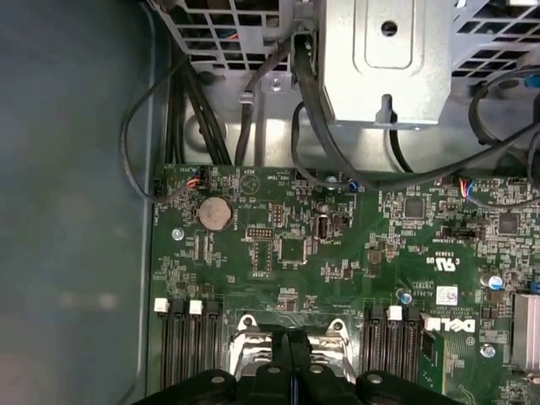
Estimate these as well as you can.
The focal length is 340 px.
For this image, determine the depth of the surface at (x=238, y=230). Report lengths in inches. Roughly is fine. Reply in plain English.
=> The camera sees the surface at (x=238, y=230) at a depth of 8 in.
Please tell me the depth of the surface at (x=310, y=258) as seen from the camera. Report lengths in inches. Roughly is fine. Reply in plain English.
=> The camera is separated from the surface at (x=310, y=258) by 8 in.
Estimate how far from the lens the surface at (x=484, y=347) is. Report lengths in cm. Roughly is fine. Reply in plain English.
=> The surface at (x=484, y=347) appears at a camera distance of 20 cm.
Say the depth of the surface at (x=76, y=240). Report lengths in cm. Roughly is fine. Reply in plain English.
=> Relative to the camera, the surface at (x=76, y=240) sits at a depth of 14 cm.
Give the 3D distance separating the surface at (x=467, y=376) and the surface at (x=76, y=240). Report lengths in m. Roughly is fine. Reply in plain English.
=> Taking depth into account, the surface at (x=467, y=376) and the surface at (x=76, y=240) are 0.23 m apart.
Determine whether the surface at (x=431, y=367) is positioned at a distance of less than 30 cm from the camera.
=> Yes.
